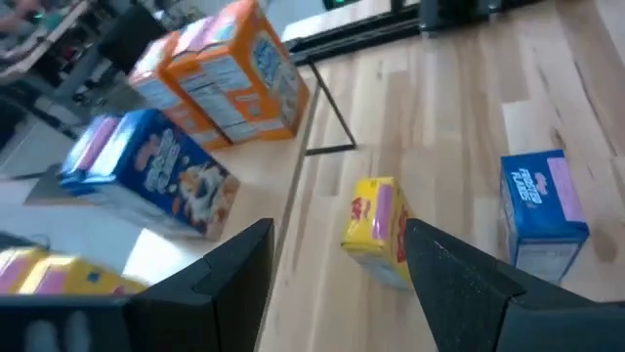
Q1. How much does the wrist need to advance for the fingertips to be even with the blue cereal box seen at x=152, y=177?
A. 14.2 cm B. 67.5 cm C. 31.0 cm D. 147.0 cm
A1. A. 14.2 cm

Q2. In gripper-forward terms, how far away is the yellow box seen at x=372, y=242 from the tips?
A. 7.5 cm B. 4.1 cm C. 2.3 cm D. 13.8 cm
A2. D. 13.8 cm

Q3. Would the jaws have to travel up or down in the wrist-cam image to be aimed directly at the orange box seen at x=241, y=58?
A. down B. up
A3. B. up

Q4. How far to the left or right of where the gripper is pointing is the yellow box seen at x=372, y=242?
A. 3.8 cm left B. 3.8 cm right
A4. B. 3.8 cm right

Q5. Does pointing the jaws straight at the yellow box seen at x=372, y=242 require an upward or a downward shift in the gripper camera image?
A. up B. down
A5. B. down

Q6. If the end effector travels 30 cm straight along where it's pointed, does it stop short of the orange box seen at x=241, y=58?
A. Yes B. No
A6. B. No

Q7. how far is the orange box seen at x=241, y=58 off the gripper centerline, left or right?
A. 7.4 cm right B. 7.4 cm left
A7. B. 7.4 cm left

Q8. If you want to line up with the blue cereal box seen at x=152, y=177, is it a left or a right move?
A. left B. right
A8. A. left

